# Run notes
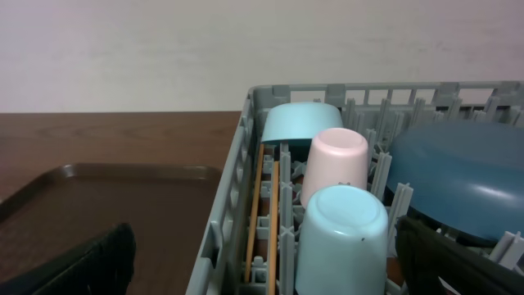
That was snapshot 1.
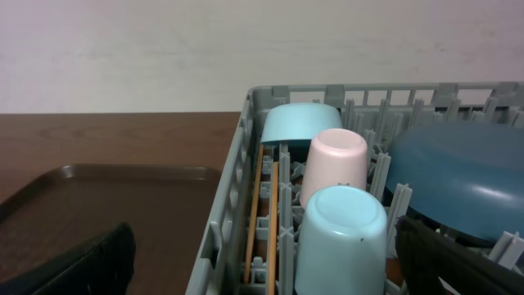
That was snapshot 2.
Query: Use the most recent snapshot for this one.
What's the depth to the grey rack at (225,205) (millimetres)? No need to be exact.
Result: 222 mm.
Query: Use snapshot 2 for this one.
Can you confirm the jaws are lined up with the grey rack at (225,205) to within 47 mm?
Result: No.
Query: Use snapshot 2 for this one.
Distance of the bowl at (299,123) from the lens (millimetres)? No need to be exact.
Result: 325 mm.
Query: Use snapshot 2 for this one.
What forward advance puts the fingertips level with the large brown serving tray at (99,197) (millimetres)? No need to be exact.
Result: 242 mm.
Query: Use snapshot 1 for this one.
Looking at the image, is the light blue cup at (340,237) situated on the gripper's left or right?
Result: Right.
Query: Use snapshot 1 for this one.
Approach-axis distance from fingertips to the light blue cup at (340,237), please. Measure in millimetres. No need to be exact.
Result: 62 mm.
